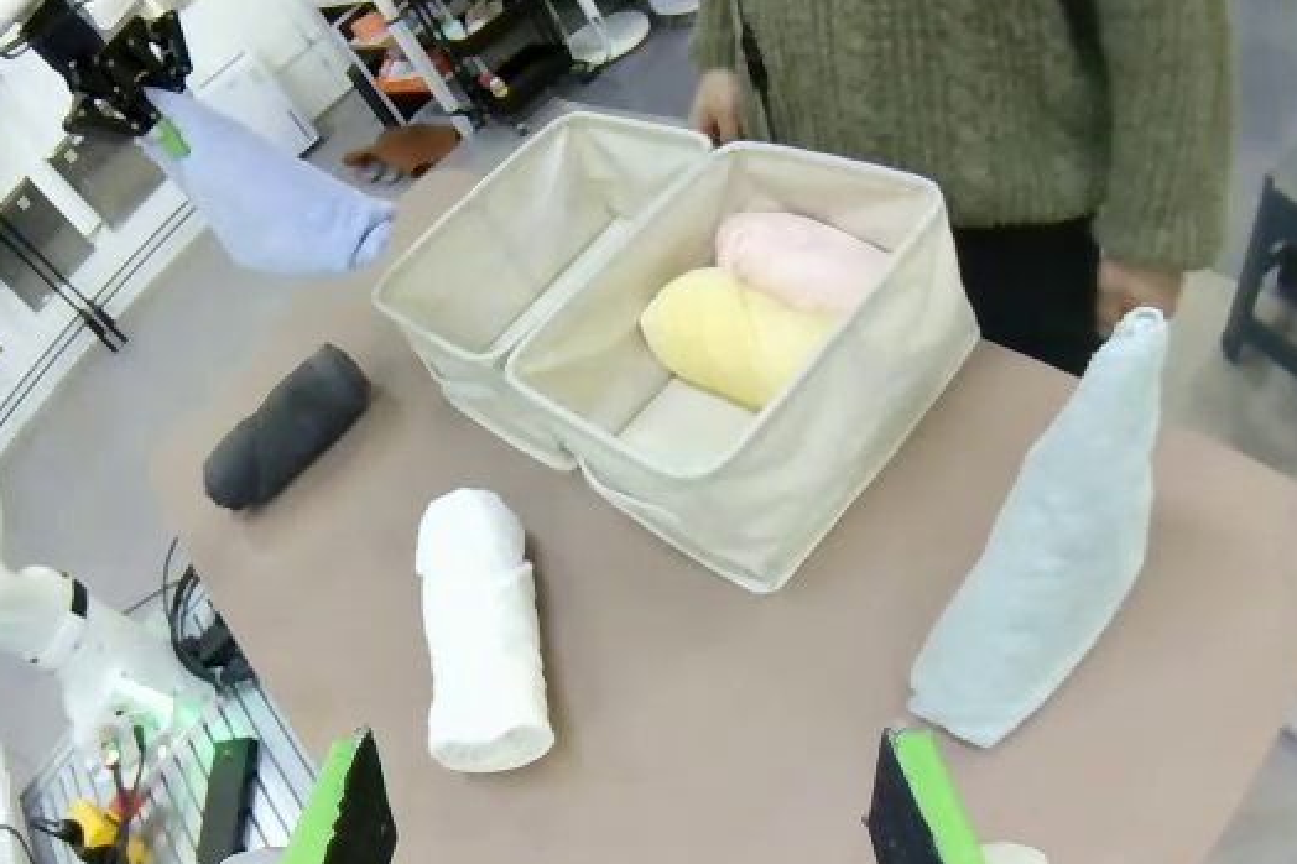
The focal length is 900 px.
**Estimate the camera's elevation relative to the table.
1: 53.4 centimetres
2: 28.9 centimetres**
1

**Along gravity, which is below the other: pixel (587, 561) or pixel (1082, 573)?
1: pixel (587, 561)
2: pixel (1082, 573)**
1

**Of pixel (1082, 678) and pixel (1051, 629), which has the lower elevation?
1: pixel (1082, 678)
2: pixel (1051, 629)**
1

